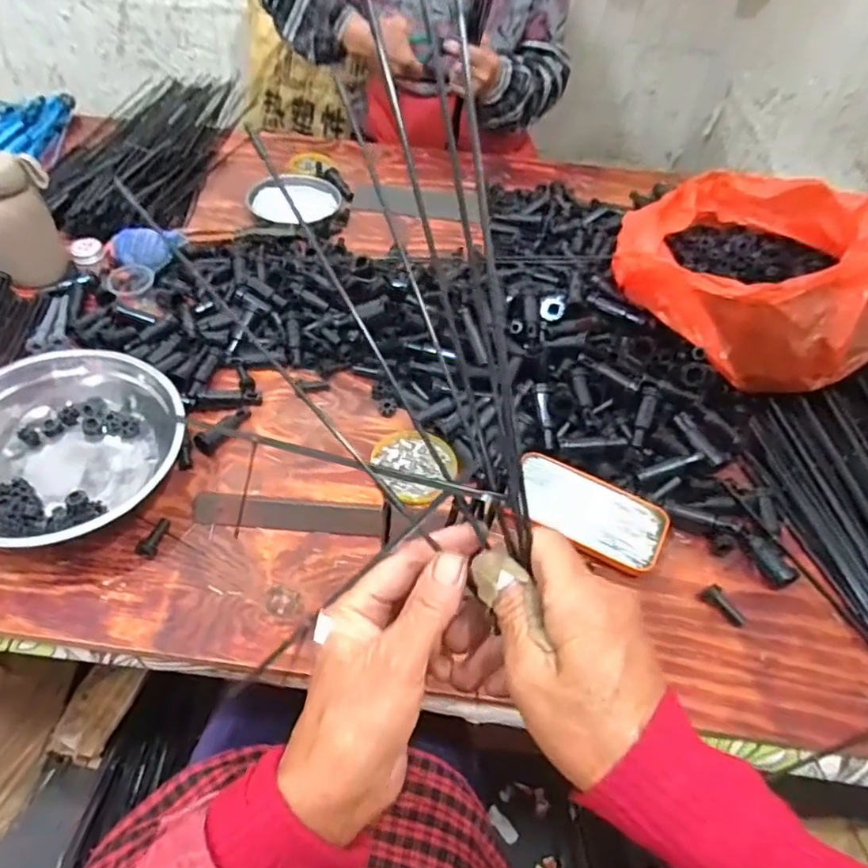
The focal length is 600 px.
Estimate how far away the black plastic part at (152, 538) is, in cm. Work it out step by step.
Endpoints: (163, 517), (142, 557)
True size ≈ 4.0 cm
Size in the image = √((163 − 142)² + (557 − 517)²) = 45 px
Depth = focal length × true size ÷ size in the image = 600 × 4.0 ÷ 45 = 53.3 cm
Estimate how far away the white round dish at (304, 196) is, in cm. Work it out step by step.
Endpoints: (247, 200), (343, 200)
True size ≈ 14.4 cm
Size in the image = 343 − 247 = 96 px
Depth = focal length × true size ÷ size in the image = 600 × 14.4 ÷ 96 = 90.0 cm
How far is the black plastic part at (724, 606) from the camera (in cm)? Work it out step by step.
Endpoints: (700, 591), (744, 625)
True size ≈ 4.8 cm
Size in the image = √((744 − 700)² + (625 − 591)²) = 56 px
Depth = focal length × true size ÷ size in the image = 600 × 4.8 ÷ 56 = 51.4 cm
